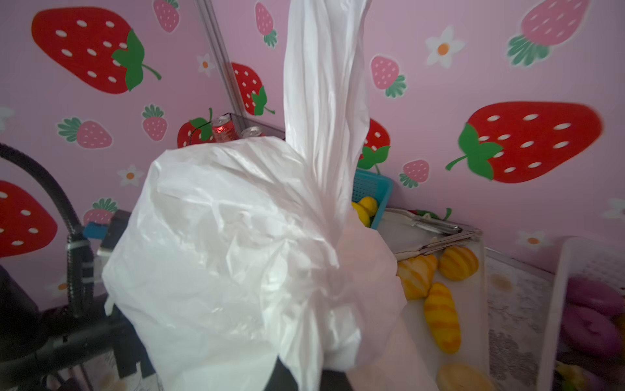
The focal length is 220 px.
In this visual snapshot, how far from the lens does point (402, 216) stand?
2.041 feet

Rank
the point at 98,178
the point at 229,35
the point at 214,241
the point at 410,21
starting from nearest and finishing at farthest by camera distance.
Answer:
1. the point at 214,241
2. the point at 410,21
3. the point at 98,178
4. the point at 229,35

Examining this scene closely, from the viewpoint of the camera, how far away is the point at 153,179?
4.74 inches

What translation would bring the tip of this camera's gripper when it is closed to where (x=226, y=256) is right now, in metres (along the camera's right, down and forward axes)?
(-0.037, -0.022, 0.005)

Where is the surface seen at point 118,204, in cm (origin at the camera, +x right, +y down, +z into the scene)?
(-54.5, 3.7, 62.7)

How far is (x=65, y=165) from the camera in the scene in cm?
52.0

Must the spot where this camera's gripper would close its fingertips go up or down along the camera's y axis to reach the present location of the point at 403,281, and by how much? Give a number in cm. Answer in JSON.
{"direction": "down", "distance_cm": 13.7}

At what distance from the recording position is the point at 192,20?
646mm

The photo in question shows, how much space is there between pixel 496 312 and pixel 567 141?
33.1 cm

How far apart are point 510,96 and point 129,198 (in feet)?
3.083

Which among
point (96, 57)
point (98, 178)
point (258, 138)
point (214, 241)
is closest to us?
point (214, 241)

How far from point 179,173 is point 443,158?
1.836 feet

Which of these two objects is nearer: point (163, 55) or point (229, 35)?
point (163, 55)

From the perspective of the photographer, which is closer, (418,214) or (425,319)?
(425,319)

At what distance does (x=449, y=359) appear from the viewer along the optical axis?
406 mm

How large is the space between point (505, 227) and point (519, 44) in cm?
36.7

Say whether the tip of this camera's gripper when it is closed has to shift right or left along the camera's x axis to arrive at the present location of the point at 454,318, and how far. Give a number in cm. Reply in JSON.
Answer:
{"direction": "right", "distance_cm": 28.4}

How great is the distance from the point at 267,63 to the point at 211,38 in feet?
0.675

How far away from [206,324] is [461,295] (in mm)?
560

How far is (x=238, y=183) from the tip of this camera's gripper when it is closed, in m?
0.064

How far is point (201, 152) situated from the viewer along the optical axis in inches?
4.76

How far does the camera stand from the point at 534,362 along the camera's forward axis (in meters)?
0.394

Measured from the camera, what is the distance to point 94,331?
0.215 metres

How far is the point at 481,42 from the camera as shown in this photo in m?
0.368

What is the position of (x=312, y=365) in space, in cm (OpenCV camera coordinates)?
(0.1, 4.5, 6.0)

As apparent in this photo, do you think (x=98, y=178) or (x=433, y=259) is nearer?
(x=433, y=259)

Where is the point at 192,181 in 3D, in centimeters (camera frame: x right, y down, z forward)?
(-6.0, -0.4, 11.2)
